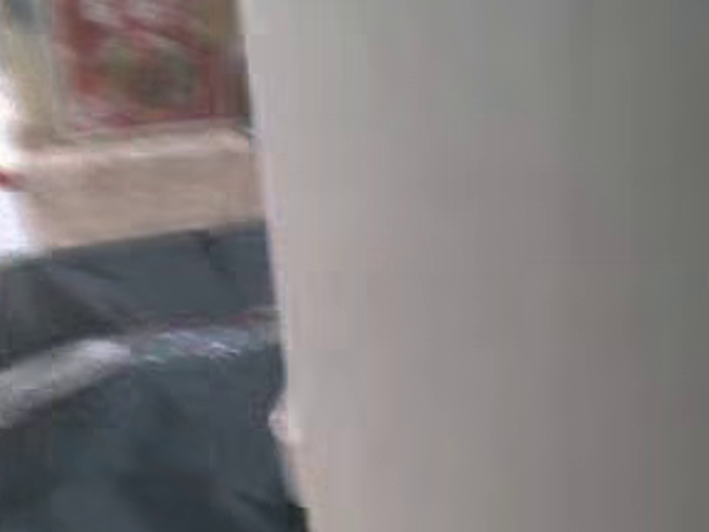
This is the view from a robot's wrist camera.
Give me the depth of pixel <82, 149>. A rough figure will do. ~120 cm
please estimate depth for pixel <116, 67>
A rough figure will do. ~120 cm
Which object, pixel <609, 402> or pixel <193, 483>, has more distance to the camera? Pixel <193, 483>
Estimate how far from the lens pixel <80, 149> is. A rough figure will do. ~120 cm
Looking at this photo, what's the depth of pixel <692, 168>? A rough figure will do. ~4 cm
